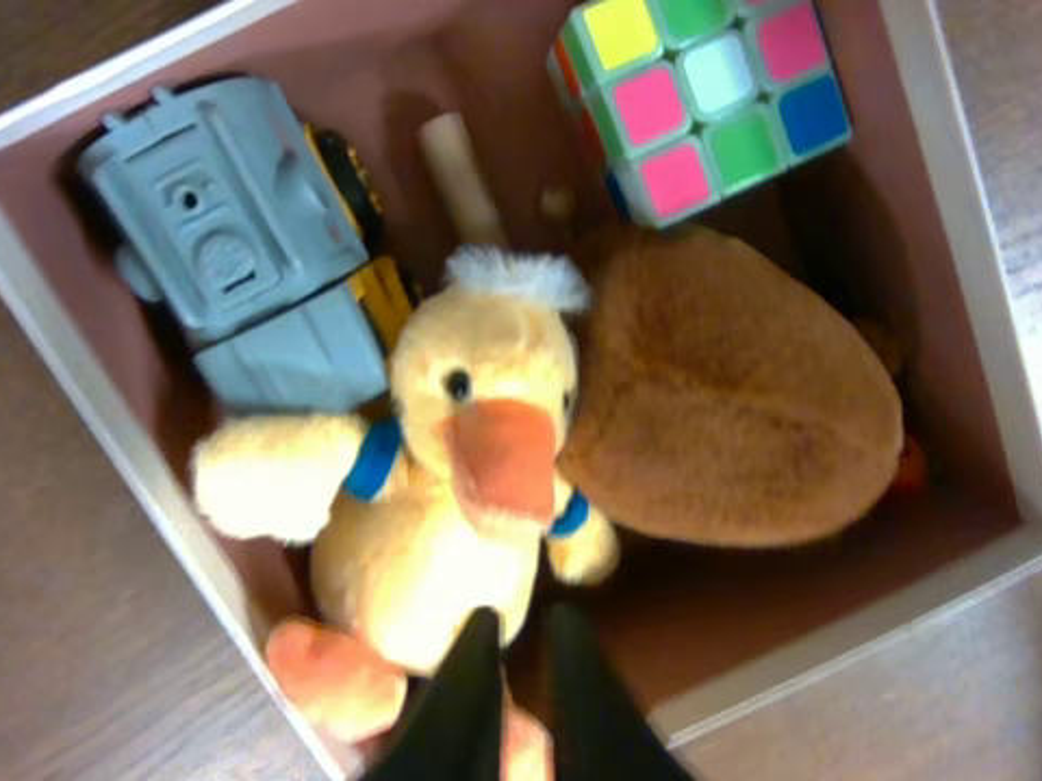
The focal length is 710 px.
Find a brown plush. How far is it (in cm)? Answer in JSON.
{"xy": [734, 443], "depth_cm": 16.3}
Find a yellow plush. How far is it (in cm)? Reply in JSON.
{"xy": [426, 549], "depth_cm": 17.7}
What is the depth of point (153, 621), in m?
0.25
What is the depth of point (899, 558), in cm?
19.8
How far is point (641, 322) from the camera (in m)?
0.17
